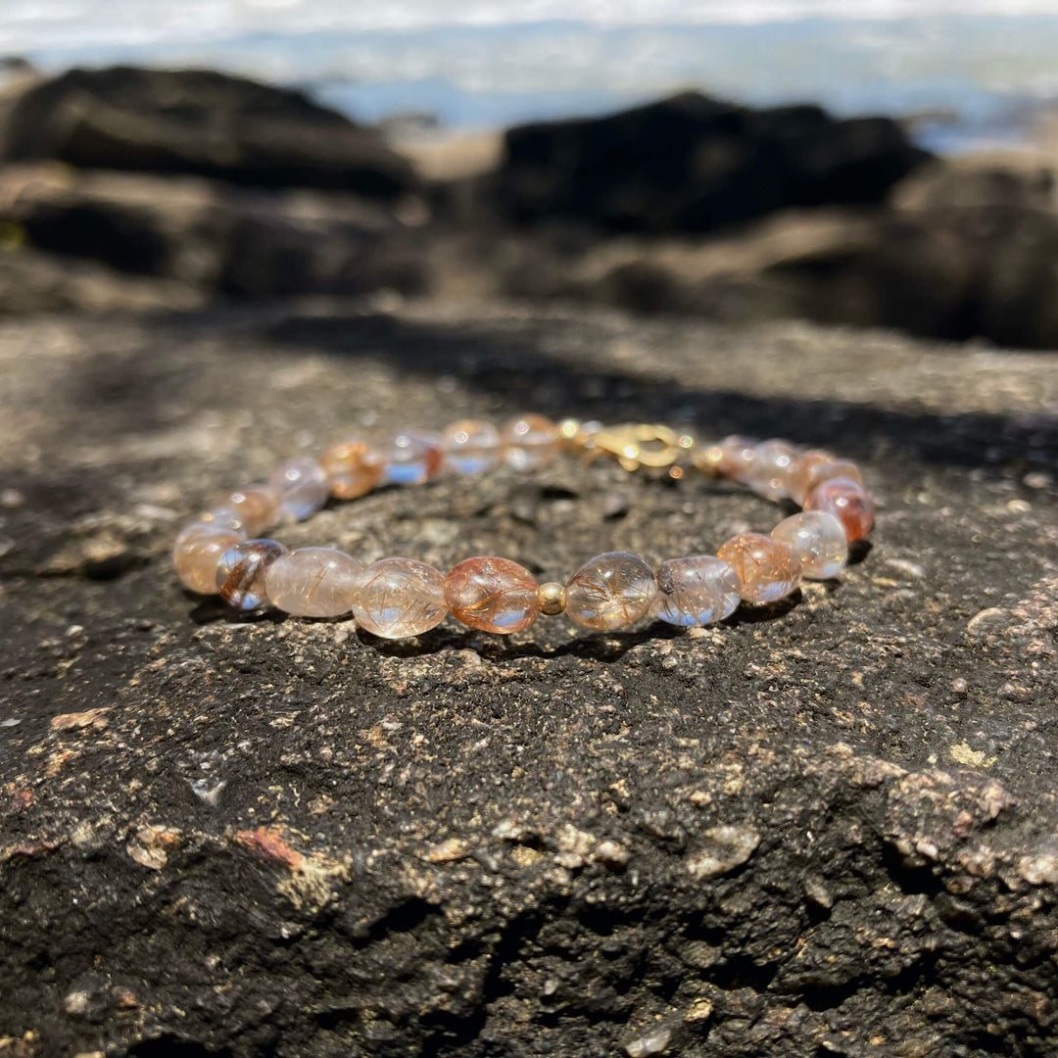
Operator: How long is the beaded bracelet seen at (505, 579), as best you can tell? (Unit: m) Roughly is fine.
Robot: 0.06 metres
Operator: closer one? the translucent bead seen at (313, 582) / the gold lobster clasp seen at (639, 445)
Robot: the translucent bead
